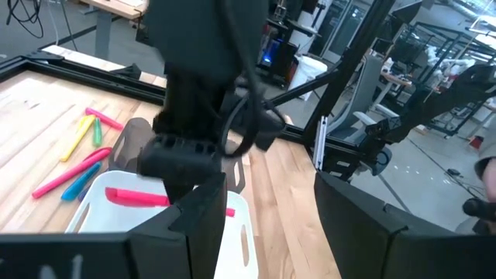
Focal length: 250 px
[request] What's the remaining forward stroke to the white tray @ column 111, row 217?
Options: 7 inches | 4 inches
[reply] 7 inches
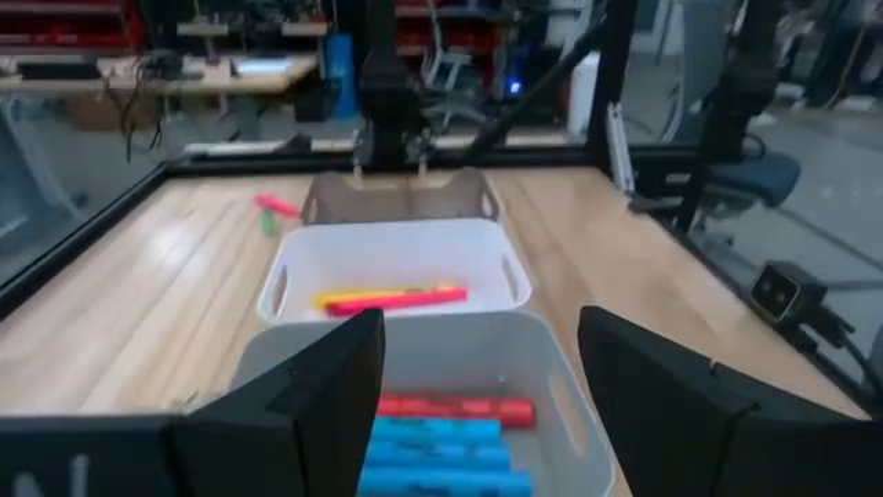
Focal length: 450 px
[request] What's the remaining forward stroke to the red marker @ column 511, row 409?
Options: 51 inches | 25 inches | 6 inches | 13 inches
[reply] 6 inches
